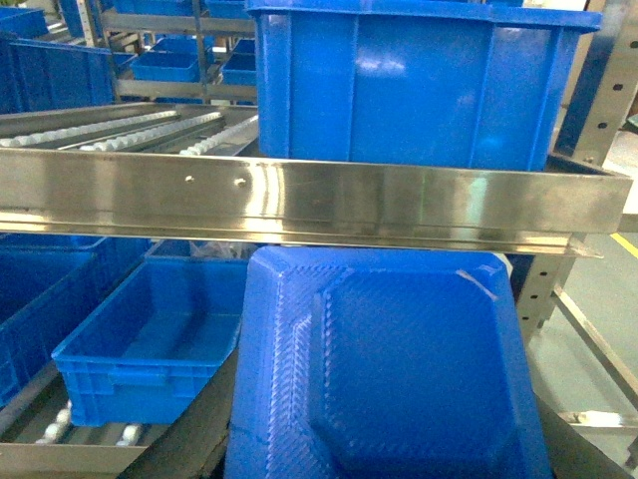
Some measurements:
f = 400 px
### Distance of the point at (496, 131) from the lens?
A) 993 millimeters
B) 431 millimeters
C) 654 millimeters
B)

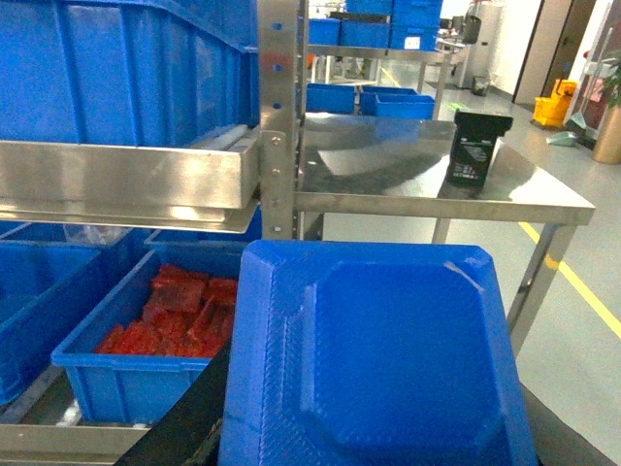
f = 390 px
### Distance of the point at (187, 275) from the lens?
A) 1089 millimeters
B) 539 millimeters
A)

